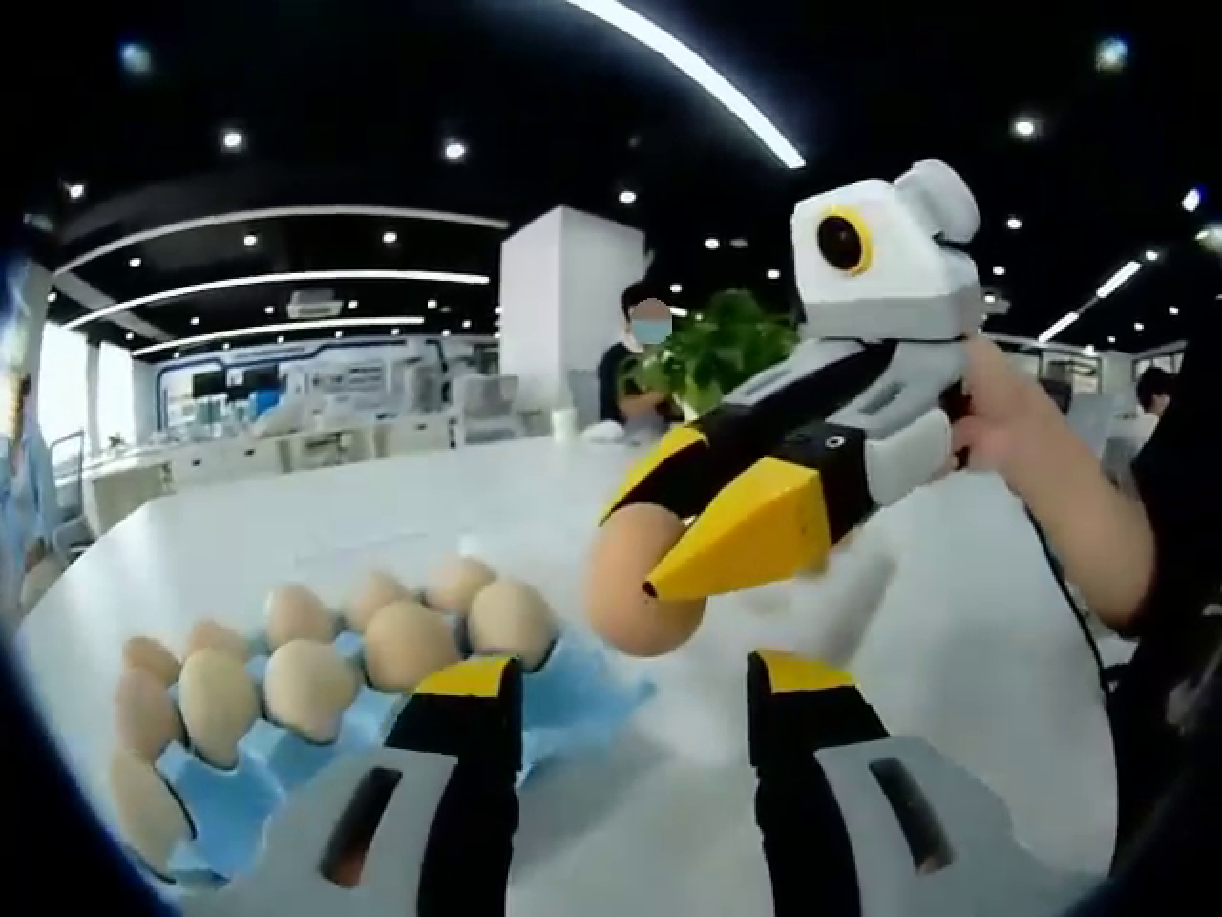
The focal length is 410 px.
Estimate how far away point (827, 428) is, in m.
0.106
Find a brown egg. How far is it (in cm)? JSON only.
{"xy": [642, 625], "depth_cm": 10.7}
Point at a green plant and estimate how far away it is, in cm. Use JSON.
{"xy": [728, 342], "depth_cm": 69.7}
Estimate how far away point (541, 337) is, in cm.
347.0
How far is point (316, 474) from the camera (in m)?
0.687
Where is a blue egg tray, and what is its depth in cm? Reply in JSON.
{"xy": [575, 707], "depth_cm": 13.6}
